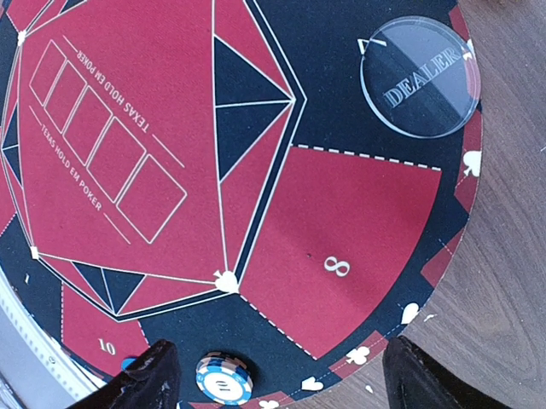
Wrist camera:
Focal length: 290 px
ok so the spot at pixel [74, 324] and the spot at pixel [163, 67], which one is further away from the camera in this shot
the spot at pixel [74, 324]
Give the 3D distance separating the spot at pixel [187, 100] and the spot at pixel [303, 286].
4.8 inches
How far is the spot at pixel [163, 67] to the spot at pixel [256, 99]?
2.4 inches
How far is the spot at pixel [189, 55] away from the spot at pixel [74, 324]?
9.9 inches
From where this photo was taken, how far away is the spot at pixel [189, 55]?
5.6 inches
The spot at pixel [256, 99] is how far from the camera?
5.6 inches
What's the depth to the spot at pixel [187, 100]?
5.8 inches
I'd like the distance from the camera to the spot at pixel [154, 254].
6.8 inches
